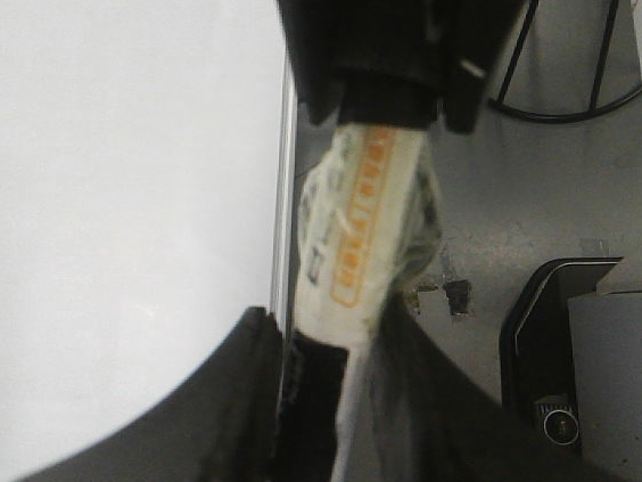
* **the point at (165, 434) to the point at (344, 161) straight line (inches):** 2
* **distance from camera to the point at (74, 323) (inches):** 13
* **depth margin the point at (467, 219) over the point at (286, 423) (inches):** 40
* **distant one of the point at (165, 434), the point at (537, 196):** point at (537, 196)
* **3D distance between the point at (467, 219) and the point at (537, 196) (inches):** 6
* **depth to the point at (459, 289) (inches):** 43
